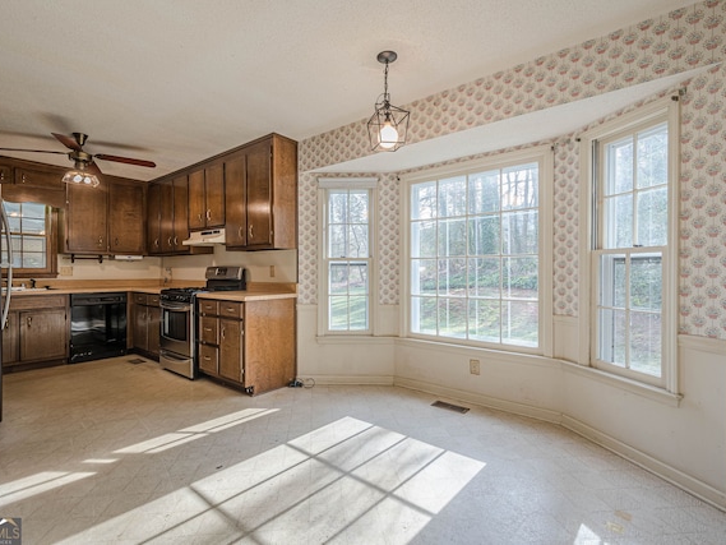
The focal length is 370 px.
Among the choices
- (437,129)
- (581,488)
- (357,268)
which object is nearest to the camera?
(581,488)

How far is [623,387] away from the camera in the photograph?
2.37 m

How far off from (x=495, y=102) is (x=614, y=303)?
156 cm

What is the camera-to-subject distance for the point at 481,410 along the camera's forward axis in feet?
10.1

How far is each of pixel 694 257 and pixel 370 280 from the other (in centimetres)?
239

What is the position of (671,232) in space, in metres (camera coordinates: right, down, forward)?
(1.69, -0.22, 2.11)

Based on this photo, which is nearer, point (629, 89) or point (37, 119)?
point (629, 89)

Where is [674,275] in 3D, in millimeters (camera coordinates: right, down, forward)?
(1699, 14, 2102)

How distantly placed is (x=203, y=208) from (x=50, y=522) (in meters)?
3.30

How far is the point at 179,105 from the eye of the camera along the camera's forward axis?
2910 millimetres

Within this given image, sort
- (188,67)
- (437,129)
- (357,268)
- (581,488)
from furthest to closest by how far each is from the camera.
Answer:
(357,268) → (437,129) → (188,67) → (581,488)

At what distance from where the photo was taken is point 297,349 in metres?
3.73

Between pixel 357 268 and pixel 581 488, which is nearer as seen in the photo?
pixel 581 488

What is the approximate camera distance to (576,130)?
2.71 meters

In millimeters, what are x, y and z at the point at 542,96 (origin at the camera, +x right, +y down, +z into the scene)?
(1125, -1107, 2379)

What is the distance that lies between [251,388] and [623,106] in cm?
350

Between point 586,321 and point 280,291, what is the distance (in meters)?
2.74

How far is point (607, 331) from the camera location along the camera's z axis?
2571 millimetres

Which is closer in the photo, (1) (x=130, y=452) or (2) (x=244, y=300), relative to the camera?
(1) (x=130, y=452)

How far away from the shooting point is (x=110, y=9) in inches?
72.7

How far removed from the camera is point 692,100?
2025mm

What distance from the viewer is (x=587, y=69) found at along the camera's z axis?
7.31 ft

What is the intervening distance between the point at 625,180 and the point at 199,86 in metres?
2.98
